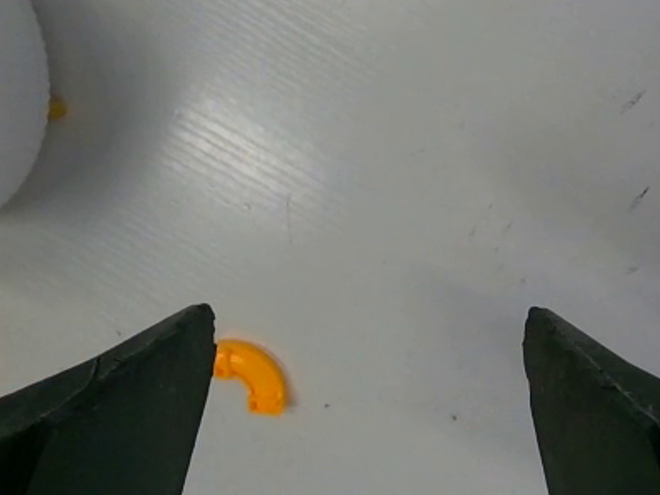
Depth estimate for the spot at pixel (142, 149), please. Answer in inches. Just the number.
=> 11.5
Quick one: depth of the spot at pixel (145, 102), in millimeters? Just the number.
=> 286
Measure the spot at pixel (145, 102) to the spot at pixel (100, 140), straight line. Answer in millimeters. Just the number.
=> 29
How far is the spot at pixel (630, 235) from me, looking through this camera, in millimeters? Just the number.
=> 245
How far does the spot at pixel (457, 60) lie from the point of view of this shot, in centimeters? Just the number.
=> 24.5
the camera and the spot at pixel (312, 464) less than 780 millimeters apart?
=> Yes.
